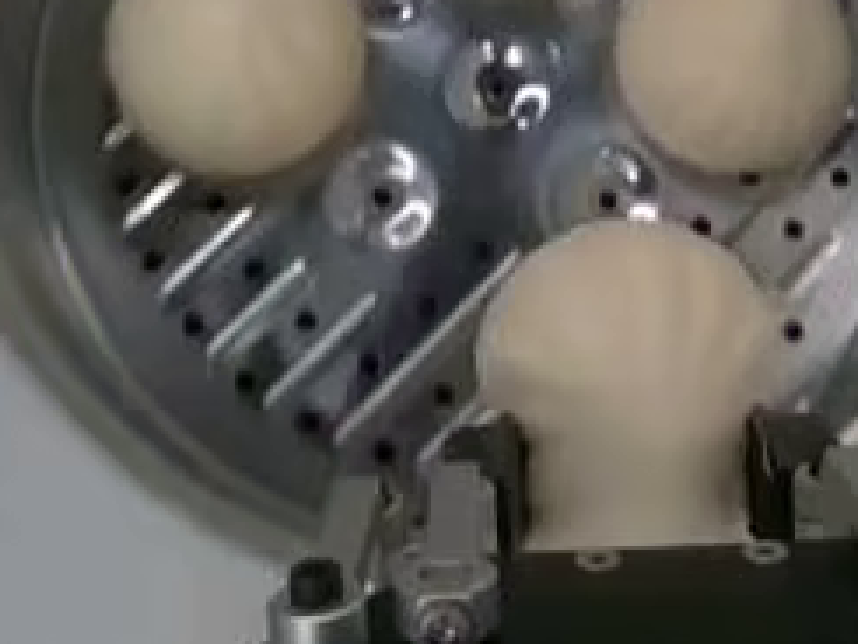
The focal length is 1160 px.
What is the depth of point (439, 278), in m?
0.361
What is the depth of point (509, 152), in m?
0.373
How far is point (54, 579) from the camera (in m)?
0.458
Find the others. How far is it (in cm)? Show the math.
Location: (232, 57)
Endpoints: (110, 69), (363, 33)
Apparent span = sqrt((363 - 110)^2 + (69 - 33)^2) = 256 px
True span: about 7.3 cm
Distance = focal length * true span / apparent span = 1160 * 7.3 / 256 = 33.1 cm
